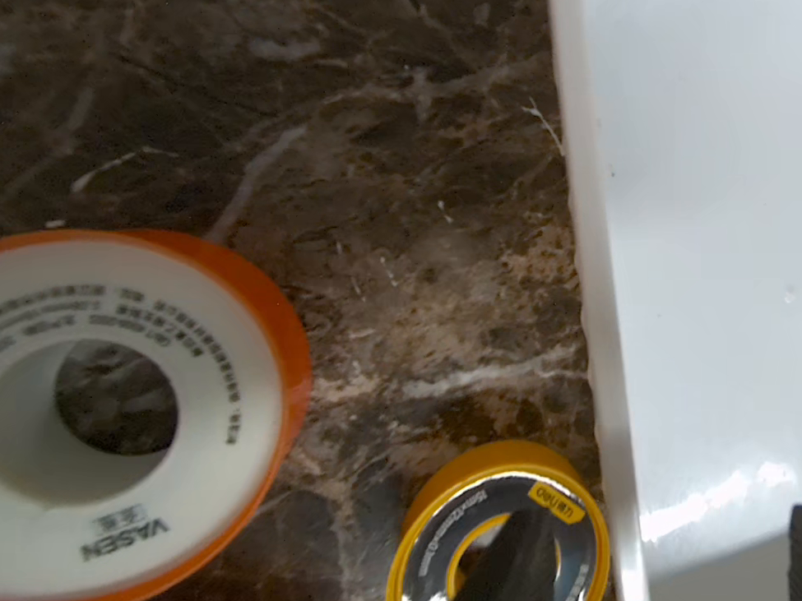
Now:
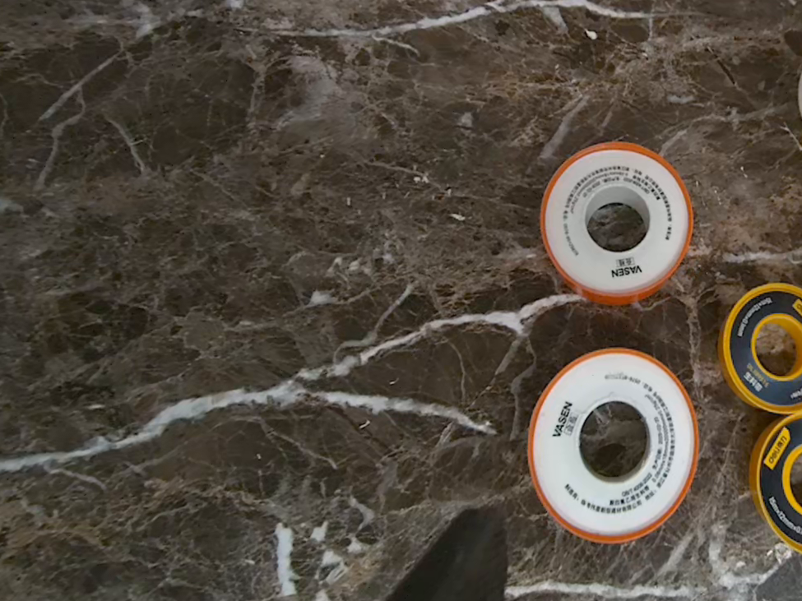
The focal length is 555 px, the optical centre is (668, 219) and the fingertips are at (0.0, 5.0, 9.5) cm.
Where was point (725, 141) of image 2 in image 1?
[402, 146]
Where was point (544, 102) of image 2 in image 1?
out of view
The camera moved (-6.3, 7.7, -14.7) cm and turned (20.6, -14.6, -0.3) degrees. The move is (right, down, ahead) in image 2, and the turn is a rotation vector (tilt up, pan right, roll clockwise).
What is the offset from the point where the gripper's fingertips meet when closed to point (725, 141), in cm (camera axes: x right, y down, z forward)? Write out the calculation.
In image 1: (402, 146)
Lens distortion: small
Without the rotation = (402, 146) rotated by (-20.6, 14.6, 0.3) degrees = (558, 346)
Disparity in y = 346 - 141 = 205 px
Pixels from centre = 346 - 219 = 127 px
Depth = (focal length * move down - pixels from centre * move ahead) / disparity = (555 * 7.7 - 127 * (-14.7)) / 205 = (4273.5 - (-1866.9)) / 205 = 6140.4 / 205 = 30.0 cm
Right of the camera ≈ 3.1 cm
Down from the camera ≈ -4.0 cm
From the fingertips = (right, down, depth) - fingertips = (3.1, -4.0, 30.0) - (0.0, 5.0, 9.5) = (3.1, -9.0, 20.5) cm
Between the fingers? no
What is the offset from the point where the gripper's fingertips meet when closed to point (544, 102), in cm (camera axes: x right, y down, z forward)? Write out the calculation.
In image 1: out of view, so can't triangulate
Depth by eye ≈ 29.9 cm
Right of the camera ≈ -6.6 cm
Down from the camera ≈ -5.9 cm
From the fingertips = (right, down, depth) - fingertips = (-6.6, -5.9, 29.9) - (0.0, 5.0, 9.5) = (-6.6, -10.9, 20.4) cm
Between the fingers? no
